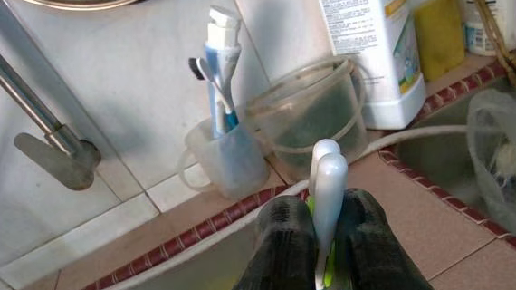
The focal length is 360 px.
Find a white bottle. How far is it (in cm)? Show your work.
Location: (367, 14)
Endpoints: (334, 53), (415, 37)
Size in pixels = sqrt((415 - 334)**2 + (53 - 37)**2) = 83 px
Real size ~ 8.5 cm
Depth = focal length * real size / size in pixels = 360 * 8.5 / 83 = 36.9 cm
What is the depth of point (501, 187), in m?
0.437
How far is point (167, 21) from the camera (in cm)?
36.2
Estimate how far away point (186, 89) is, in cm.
39.5
